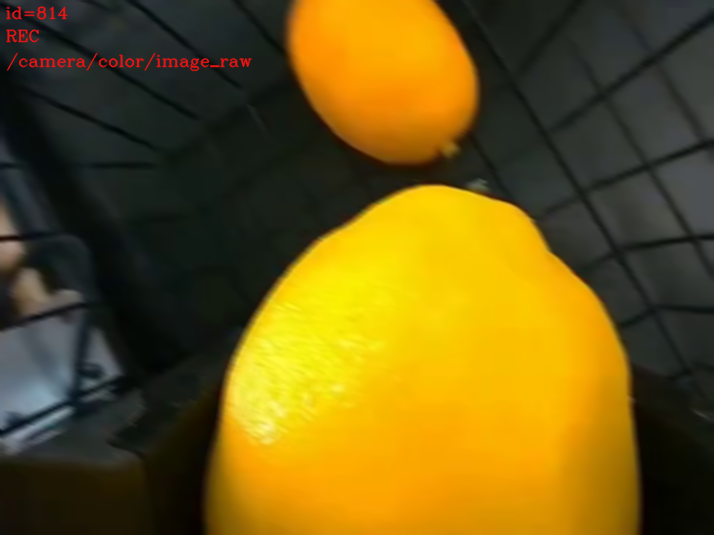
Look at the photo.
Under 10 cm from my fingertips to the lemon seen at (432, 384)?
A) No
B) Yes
B)

